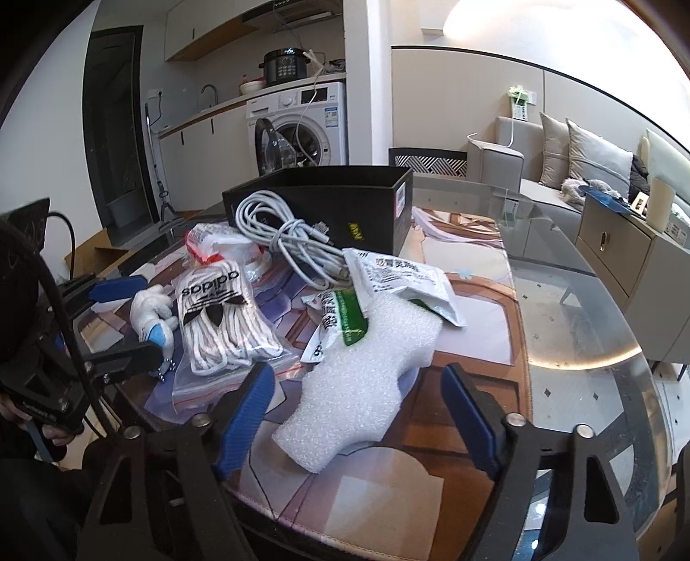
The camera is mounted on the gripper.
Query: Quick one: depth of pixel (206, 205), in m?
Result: 1.840 m
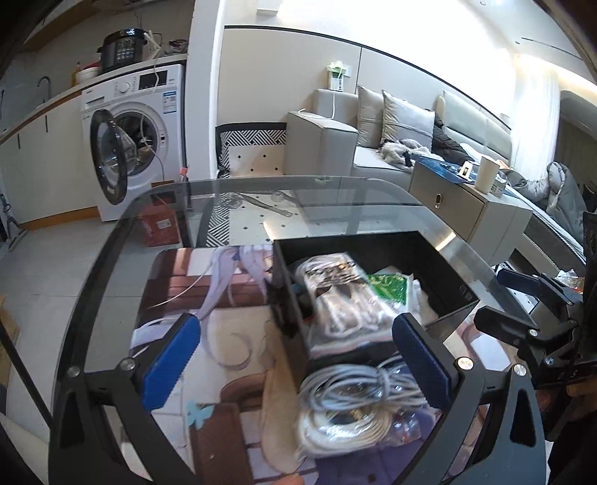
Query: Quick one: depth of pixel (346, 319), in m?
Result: 0.148 m
